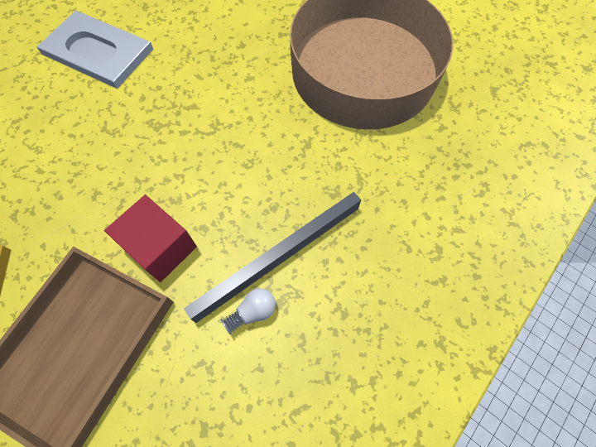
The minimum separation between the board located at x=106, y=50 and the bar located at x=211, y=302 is 197 millimeters.
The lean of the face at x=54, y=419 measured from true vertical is 90 degrees.
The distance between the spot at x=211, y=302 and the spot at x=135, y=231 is 65 millimeters.
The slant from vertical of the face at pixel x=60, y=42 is 90 degrees.
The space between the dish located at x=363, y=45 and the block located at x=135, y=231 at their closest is 142 millimeters.
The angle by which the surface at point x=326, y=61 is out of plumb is 90 degrees.
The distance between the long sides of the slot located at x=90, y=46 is 25 millimeters.
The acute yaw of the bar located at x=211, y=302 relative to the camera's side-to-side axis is 37 degrees.
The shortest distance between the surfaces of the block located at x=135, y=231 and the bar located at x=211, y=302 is 30 millimeters.
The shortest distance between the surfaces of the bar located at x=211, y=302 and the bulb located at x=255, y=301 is 6 millimeters.
